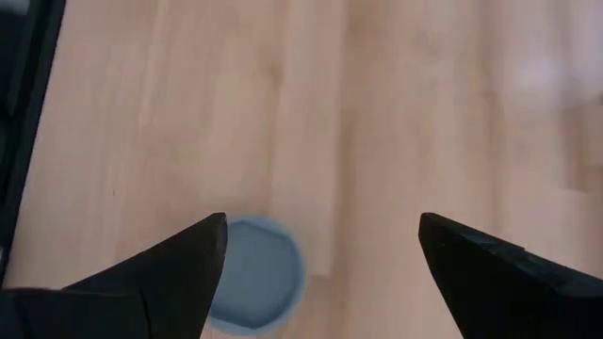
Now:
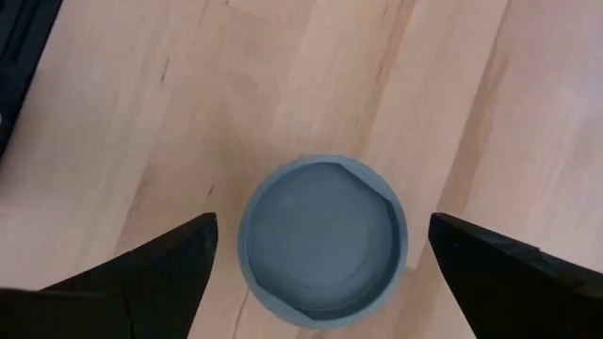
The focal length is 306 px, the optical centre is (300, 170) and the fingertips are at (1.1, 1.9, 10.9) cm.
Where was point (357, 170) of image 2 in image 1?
[259, 222]
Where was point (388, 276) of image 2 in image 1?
[294, 290]
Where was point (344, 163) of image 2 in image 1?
[248, 218]
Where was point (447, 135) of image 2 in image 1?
[324, 177]
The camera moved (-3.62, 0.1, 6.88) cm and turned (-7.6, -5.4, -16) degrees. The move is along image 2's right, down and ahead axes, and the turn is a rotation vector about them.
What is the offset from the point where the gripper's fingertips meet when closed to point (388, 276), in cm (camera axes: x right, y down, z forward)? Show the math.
Match in image 1: (294, 290)
Lens distortion: small
Corrected for the turn = (294, 290) rotated by (7.6, 5.4, 16) degrees = (296, 243)
Disparity in x = 296 - 388 = -92 px
Pixels from centre = 296 - 300 = -4 px
Depth = (focal length × move right - pixels from centre × move ahead) / disparity = (306 × (-3.62) - (-4) × 6.88) / (-92) = (-1107.72 - (-27.52)) / (-92) = -1080.2 / (-92) = 11.7 cm
Right of the camera = (x - centre x) × depth / focal length = (388 - 300) × 11.7 / 306 = 3.4 cm
Down from the camera = (y - centre y) × depth / focal length = (276 - 170) × 11.7 / 306 = 4.1 cm
Offset = (right, down, depth) - fingertips = (3.4, 4.1, 11.7) - (1.1, 1.9, 10.9) = (2.3, 2.2, 0.8) cm
Would the fingertips close on that exact spot? no
